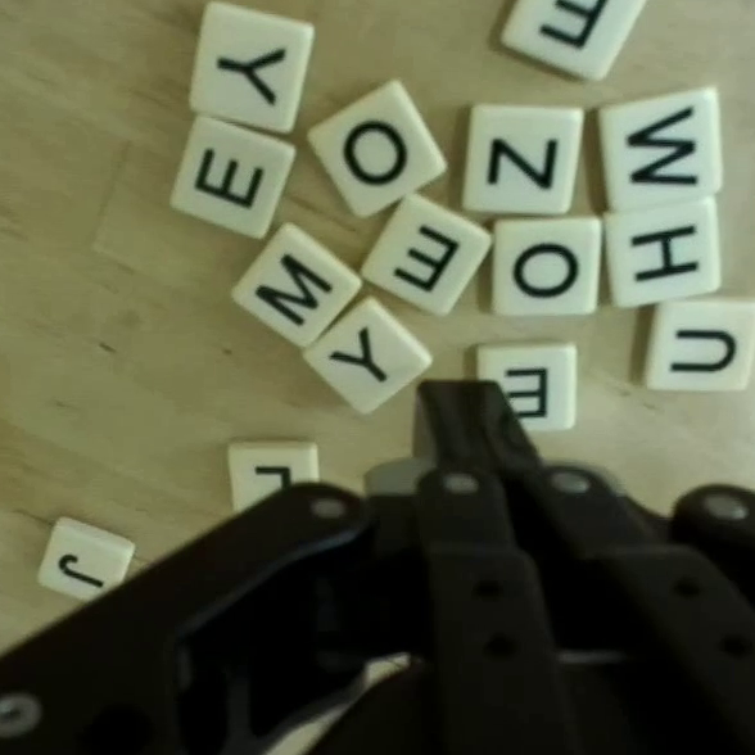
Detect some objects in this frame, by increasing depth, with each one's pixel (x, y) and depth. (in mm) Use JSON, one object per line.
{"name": "white letter tile", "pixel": [667, 149], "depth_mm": 161}
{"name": "white letter tile", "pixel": [251, 66], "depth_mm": 162}
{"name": "white letter tile", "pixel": [521, 159], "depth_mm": 165}
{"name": "white letter tile", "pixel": [378, 150], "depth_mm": 166}
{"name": "white letter tile", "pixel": [673, 252], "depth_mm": 169}
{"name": "white letter tile", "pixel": [231, 177], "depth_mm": 171}
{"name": "white letter tile", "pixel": [550, 266], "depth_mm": 172}
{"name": "white letter tile", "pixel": [426, 253], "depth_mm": 173}
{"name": "white letter tile", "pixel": [295, 286], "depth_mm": 179}
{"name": "white letter tile", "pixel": [538, 380], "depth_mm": 183}
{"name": "white letter tile", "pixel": [367, 356], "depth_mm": 184}
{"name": "white letter tile", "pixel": [84, 561], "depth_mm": 213}

